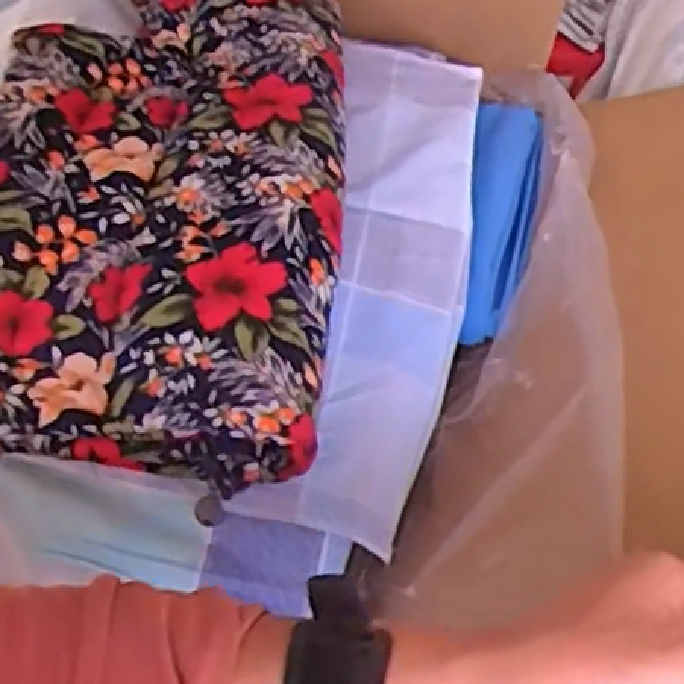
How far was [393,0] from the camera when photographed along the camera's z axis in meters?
0.854

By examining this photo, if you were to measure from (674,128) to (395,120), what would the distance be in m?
0.209

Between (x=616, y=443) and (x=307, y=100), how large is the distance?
28.4 centimetres

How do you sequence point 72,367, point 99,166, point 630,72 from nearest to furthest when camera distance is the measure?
point 72,367
point 99,166
point 630,72

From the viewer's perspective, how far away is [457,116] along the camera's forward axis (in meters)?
0.767

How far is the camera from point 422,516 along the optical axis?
24.37 inches

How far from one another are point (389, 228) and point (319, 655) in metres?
0.371

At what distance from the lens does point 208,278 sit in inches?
21.72

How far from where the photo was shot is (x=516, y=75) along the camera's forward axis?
3.024 feet

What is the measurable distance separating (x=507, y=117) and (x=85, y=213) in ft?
1.313

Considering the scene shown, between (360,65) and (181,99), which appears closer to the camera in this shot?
(181,99)

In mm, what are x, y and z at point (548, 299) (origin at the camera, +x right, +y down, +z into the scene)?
(139, -29, 690)

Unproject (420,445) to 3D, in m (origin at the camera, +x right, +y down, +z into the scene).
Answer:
(0.047, 0.062, 0.613)

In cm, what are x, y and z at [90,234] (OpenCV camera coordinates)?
(-14.3, -6.1, 56.6)

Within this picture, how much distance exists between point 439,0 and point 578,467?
45.0 centimetres

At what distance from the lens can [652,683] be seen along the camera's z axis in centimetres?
35.3

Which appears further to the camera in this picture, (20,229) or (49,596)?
(20,229)

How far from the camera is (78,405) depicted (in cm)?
53.0

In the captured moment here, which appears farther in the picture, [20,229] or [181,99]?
[181,99]

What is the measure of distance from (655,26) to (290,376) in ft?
1.988

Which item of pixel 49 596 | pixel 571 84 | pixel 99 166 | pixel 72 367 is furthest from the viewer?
pixel 571 84

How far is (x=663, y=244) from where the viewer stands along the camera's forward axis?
680mm

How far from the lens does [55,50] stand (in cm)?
63.2
